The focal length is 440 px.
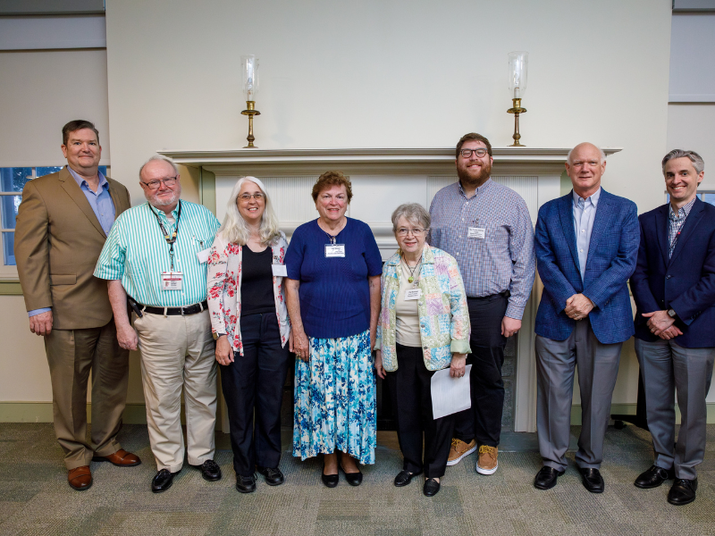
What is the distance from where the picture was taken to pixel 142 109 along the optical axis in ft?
9.95

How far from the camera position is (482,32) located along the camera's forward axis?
2.88 meters

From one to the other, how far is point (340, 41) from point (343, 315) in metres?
1.88

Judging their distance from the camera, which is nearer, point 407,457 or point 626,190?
point 407,457

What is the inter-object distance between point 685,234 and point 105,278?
9.60 ft

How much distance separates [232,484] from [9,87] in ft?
10.5

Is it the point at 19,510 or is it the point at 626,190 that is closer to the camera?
the point at 19,510

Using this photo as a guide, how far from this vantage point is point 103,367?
2642 millimetres

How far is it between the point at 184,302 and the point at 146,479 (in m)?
1.07

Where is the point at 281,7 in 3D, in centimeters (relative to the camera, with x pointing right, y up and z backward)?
(-50, 172, -293)

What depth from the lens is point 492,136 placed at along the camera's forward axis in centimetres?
293

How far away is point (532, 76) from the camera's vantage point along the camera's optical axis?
2.91 meters

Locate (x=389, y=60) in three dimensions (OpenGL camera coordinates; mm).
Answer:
(211, 1375, -2919)

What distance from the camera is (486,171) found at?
238cm

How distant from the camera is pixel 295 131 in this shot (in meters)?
2.98

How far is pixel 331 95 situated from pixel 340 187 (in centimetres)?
109

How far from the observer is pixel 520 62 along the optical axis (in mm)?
2635

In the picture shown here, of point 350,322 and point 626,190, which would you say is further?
point 626,190

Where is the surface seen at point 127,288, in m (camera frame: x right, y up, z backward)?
(-1.18, -0.10, -2.31)

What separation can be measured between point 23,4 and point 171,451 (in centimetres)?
318

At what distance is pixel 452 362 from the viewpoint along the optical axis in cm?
220
